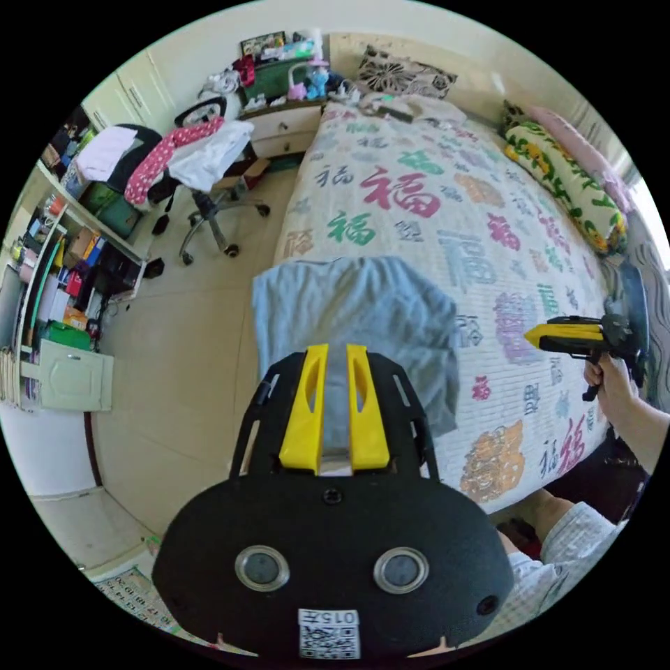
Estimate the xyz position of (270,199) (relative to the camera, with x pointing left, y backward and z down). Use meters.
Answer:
(0.501, -1.161, -1.033)

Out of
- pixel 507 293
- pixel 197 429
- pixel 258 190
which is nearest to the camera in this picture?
pixel 507 293

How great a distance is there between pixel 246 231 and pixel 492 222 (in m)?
1.353

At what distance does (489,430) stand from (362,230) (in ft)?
1.846

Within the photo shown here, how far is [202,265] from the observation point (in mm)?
1090

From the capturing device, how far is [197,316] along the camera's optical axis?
102.6cm

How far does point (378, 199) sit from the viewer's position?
0.468 m

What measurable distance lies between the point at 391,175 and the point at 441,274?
0.407 meters

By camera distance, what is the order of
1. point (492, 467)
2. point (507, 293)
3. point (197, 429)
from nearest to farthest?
point (492, 467) < point (507, 293) < point (197, 429)

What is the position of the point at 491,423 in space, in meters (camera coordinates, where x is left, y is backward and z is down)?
(-0.342, -0.336, 0.184)

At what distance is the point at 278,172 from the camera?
123.0cm

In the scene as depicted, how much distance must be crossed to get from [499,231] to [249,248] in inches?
50.33

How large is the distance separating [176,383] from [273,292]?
1.158 metres

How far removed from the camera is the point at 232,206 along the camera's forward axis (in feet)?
3.296

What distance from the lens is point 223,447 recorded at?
0.881 meters

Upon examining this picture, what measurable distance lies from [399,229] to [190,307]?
1267 mm

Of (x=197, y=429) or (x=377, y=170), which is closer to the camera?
(x=377, y=170)

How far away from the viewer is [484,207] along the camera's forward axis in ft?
1.481

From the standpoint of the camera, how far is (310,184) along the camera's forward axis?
0.507m

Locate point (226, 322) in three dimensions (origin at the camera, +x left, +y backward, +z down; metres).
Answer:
(0.640, -1.008, -0.107)

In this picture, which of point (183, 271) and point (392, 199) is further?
point (183, 271)

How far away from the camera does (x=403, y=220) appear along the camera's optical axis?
44.6cm

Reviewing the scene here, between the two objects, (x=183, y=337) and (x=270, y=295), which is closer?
(x=270, y=295)
